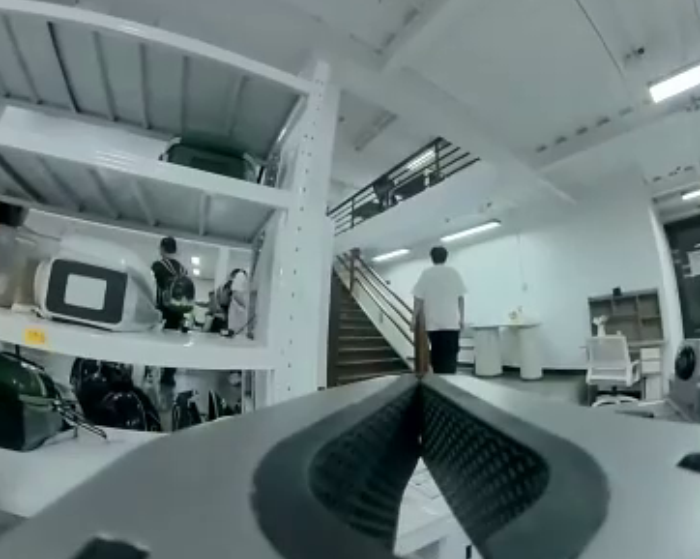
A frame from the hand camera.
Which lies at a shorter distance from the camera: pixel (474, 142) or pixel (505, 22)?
pixel (505, 22)
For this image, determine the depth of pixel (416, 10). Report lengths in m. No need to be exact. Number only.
1.3
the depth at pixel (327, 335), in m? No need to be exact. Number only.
3.4
